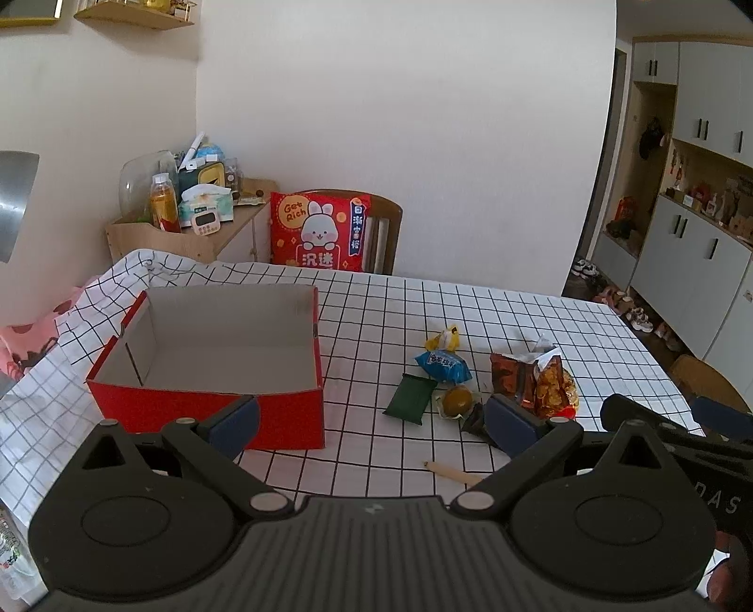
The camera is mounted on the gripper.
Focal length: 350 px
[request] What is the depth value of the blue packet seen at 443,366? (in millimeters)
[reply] Depth: 478 millimeters.
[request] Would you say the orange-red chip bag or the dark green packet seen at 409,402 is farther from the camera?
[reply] Probably the orange-red chip bag.
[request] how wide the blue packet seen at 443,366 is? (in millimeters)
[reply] Roughly 45 millimeters.
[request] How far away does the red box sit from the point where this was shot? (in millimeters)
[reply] Maybe 510 millimeters.
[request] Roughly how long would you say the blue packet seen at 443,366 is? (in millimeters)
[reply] Somewhere around 77 millimeters.
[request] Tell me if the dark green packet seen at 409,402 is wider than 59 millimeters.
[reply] no
